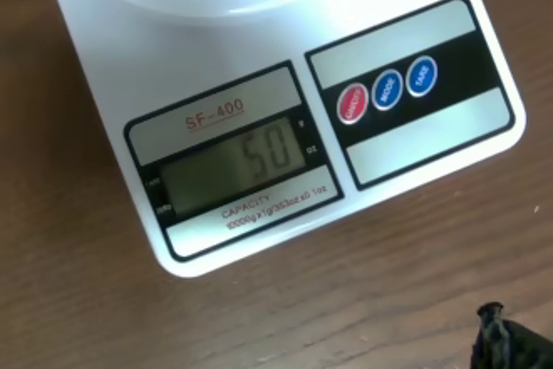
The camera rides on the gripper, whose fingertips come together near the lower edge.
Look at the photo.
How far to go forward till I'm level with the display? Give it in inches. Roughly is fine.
4in.
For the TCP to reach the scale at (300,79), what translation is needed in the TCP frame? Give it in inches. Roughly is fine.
Right 1in / up 0in / forward 5in.
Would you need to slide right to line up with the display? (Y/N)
Y.
